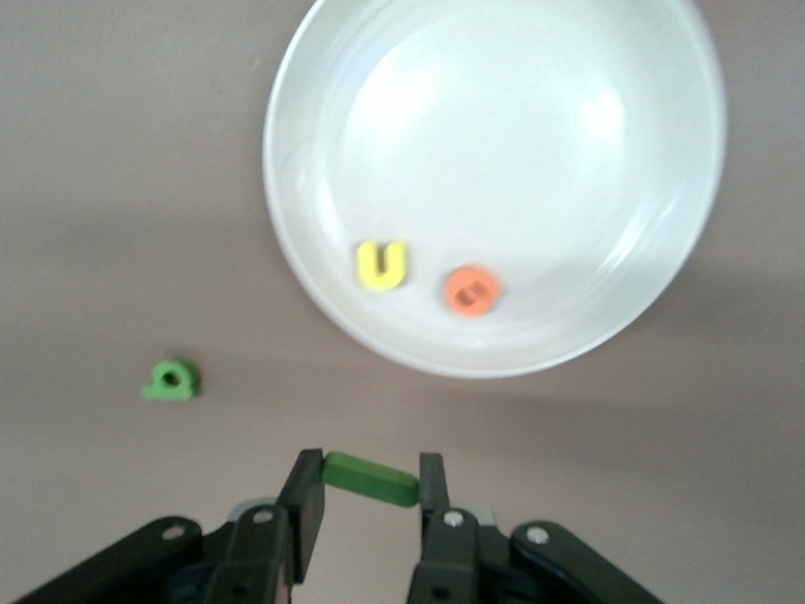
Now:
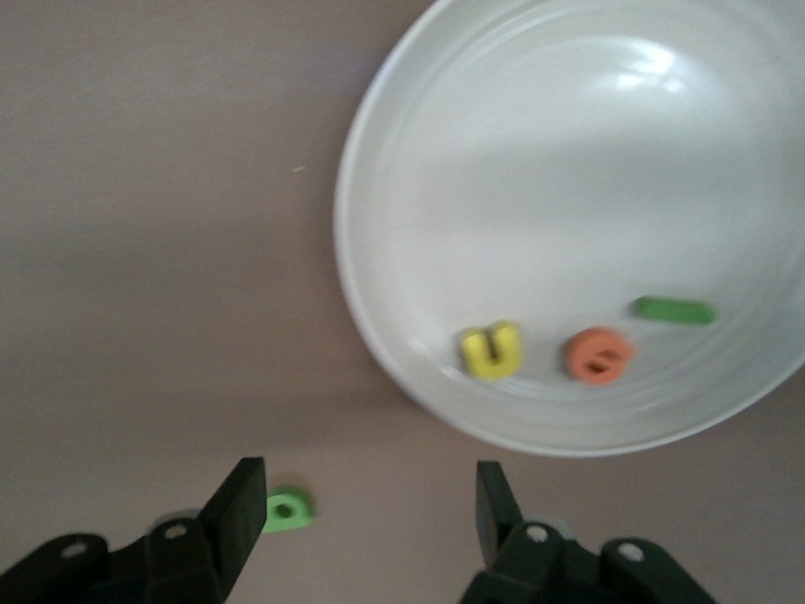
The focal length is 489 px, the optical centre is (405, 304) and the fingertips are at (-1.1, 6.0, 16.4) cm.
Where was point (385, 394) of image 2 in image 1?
[290, 291]
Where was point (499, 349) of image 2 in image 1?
[387, 263]
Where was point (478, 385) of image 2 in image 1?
[364, 293]
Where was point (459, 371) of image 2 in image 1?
[352, 277]
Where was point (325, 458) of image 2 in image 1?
[221, 338]
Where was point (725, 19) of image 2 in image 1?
[609, 15]
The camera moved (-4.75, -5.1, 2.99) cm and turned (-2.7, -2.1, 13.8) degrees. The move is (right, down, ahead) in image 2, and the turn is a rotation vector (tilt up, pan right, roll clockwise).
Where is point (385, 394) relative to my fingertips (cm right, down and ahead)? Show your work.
Match in image 1: (290, 291)
Lens distortion: small
With the camera's turn undone = (290, 291) rotated by (2.7, 2.1, -13.8) degrees = (306, 294)
Shift in y = 294 − 394 = -100 px
Pixels from centre = 294 − 304 = -10 px
Depth = (focal length × move down − pixels from centre × move ahead) ÷ shift = (489 × (-5.1) − (-10) × 2.99) ÷ (-100) = (-2493.9 − (-29.9)) ÷ (-100) = -2464 ÷ (-100) = 24.6 cm
Right of the camera = (x − centre x) × depth ÷ focal length = (385 − 405) × 24.6 ÷ 489 = -1.0 cm
Down from the camera = (y − centre y) × depth ÷ focal length = (394 − 304) × 24.6 ÷ 489 = 4.5 cm
From the fingertips = (right, down, depth) − fingertips = (-1.0, 4.5, 24.6) − (-1.1, 6.0, 16.4) = (0.1, -1.5, 8.2) cm
If I closed now, would that point be between the fingertips? no
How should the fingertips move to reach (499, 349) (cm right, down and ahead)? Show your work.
Match in image 1: (387, 263)
Lens distortion: small
With the camera's turn undone = (387, 263) rotated by (2.7, 2.1, -13.8) degrees = (393, 243)
Shift in x = 393 − 499 = -106 px
Pixels from centre = 393 − 405 = -12 px
Depth = (focal length × move right − pixels from centre × move ahead) ÷ shift = (489 × (-4.75) − (-12) × 2.99) ÷ (-106) = (-2322.75 − (-35.88)) ÷ (-106) = -2286.87 ÷ (-106) = 21.6 cm
Right of the camera = (x − centre x) × depth ÷ focal length = (499 − 405) × 21.6 ÷ 489 = 4.2 cm
Down from the camera = (y − centre y) × depth ÷ focal length = (349 − 304) × 21.6 ÷ 489 = 2.0 cm
From the fingertips = (right, down, depth) − fingertips = (4.2, 2.0, 21.6) − (-1.1, 6.0, 16.4) = (5.3, -4.0, 5.2) cm
If I closed now, would that point be between the fingertips? no
